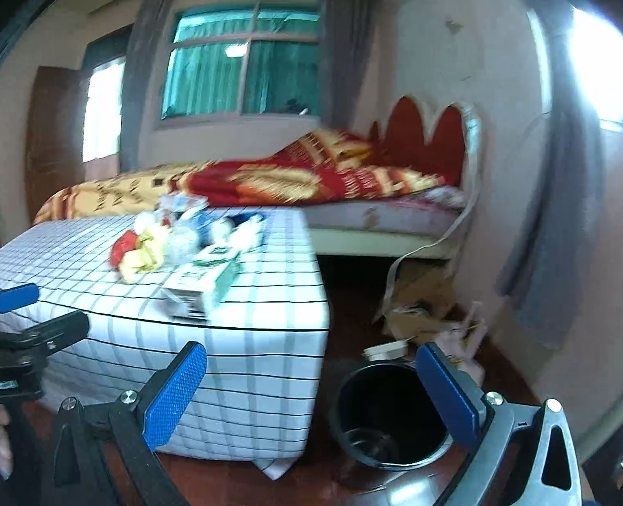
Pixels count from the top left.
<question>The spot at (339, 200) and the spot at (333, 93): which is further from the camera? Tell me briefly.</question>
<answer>I'd go with the spot at (333, 93).</answer>
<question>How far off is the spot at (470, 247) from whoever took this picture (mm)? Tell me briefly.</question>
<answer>I'd say 913 mm.</answer>
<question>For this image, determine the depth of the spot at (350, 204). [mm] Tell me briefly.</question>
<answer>About 820 mm.</answer>
